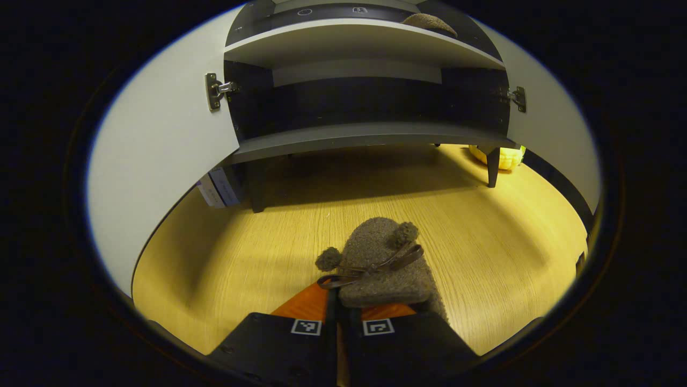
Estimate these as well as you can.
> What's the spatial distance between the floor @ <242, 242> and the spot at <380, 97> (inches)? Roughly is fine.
The estimated distance from the spot at <380, 97> to the floor @ <242, 242> is 19 inches.
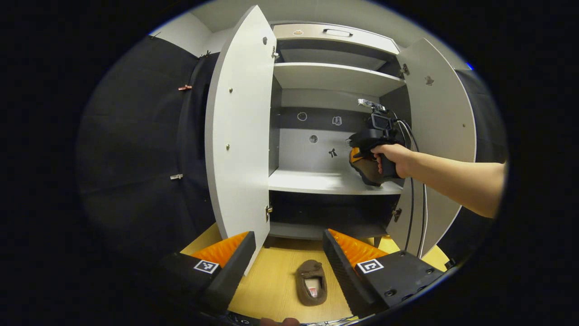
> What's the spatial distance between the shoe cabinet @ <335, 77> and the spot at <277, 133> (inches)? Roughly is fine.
The estimated distance from the spot at <277, 133> to the shoe cabinet @ <335, 77> is 14 inches.
